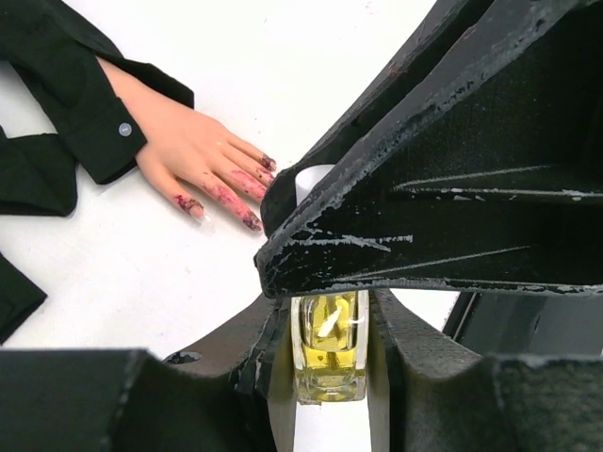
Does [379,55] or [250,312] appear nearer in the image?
[250,312]

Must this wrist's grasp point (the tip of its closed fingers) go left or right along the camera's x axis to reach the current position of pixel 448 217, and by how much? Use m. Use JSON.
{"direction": "right", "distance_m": 0.021}

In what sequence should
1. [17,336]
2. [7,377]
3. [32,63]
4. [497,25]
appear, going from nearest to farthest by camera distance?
[7,377] → [497,25] → [17,336] → [32,63]

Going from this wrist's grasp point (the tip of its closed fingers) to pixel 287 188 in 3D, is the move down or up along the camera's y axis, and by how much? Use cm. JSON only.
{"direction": "up", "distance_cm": 3.0}

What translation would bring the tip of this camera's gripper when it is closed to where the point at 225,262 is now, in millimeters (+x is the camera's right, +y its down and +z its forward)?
(-81, 14, 236)

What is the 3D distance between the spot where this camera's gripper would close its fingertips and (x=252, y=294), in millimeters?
237

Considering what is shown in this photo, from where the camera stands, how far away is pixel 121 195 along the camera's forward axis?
15.80 inches

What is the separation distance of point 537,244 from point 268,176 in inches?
12.72

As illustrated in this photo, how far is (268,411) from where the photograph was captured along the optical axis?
7.2cm

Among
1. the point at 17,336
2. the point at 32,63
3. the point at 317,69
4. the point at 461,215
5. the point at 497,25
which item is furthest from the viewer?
the point at 317,69

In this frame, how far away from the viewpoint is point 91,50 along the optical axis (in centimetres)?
40.0

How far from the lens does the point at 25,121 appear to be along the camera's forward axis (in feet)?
1.38

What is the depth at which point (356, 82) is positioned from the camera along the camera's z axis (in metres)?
0.47

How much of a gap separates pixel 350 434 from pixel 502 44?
1.115 feet

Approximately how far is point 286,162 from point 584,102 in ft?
1.19

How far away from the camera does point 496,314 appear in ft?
1.25

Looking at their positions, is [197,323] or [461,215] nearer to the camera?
[461,215]

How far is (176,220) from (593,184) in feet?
1.19

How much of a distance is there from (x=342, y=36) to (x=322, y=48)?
0.03m

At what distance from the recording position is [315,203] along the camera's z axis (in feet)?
0.29

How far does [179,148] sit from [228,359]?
0.34 meters

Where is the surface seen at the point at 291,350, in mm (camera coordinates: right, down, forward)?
(-2, 32, 105)

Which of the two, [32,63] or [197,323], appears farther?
[32,63]

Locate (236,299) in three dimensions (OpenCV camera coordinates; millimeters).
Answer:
(-57, 66, 372)

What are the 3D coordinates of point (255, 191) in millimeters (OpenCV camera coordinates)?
(-42, -32, 387)

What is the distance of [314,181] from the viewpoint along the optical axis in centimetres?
10.3

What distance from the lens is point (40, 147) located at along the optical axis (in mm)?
400
